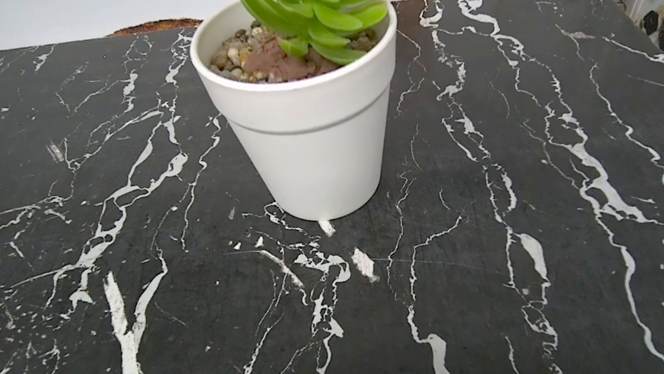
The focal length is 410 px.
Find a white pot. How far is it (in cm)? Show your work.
Pixel: (309, 127)
Edges: (219, 111), (386, 112)
Size in the image = √((386 - 219)² + (112 - 111)²) = 167 px
Physical size ≈ 7.3 cm
Depth = focal length · physical size / size in the image = 410 · 7.3 / 167 = 17.9 cm
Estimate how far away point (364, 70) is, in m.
0.165
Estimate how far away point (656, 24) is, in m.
0.390
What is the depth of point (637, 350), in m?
0.177
